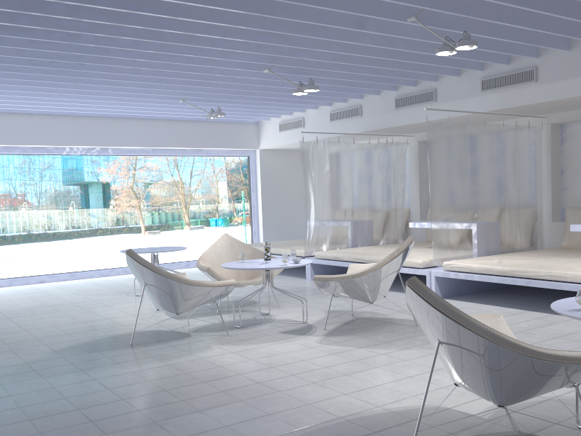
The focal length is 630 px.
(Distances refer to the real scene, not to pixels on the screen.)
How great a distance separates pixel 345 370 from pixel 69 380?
1.76 meters

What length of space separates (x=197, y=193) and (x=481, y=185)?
6.81m

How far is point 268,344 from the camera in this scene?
4.78 m

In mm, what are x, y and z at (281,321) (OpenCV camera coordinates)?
(-83, 936, 5656)

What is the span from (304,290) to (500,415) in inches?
180

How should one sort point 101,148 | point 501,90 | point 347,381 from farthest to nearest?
point 101,148
point 501,90
point 347,381

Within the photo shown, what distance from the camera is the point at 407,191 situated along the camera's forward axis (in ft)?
32.3

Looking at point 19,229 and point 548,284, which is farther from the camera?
point 19,229

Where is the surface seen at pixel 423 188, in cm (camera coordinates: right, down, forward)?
(199, -44, 942)

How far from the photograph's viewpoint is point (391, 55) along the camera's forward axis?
20.7ft

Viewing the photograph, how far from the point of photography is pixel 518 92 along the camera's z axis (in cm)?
673

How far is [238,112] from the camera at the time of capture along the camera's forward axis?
974 cm

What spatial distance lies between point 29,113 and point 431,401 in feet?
25.3

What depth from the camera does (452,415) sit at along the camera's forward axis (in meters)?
3.08

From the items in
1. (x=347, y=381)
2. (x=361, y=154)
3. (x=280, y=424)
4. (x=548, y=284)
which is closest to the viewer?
(x=280, y=424)

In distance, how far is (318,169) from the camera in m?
8.47

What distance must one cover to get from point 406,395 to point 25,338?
3.49 m

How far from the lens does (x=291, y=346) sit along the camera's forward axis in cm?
468

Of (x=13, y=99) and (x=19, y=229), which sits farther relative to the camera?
(x=19, y=229)

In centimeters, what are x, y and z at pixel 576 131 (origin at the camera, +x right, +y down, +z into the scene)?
(341, -103, 747)

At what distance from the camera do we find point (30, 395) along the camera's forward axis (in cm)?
371

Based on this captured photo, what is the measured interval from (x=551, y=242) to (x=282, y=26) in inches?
175

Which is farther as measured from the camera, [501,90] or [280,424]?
[501,90]
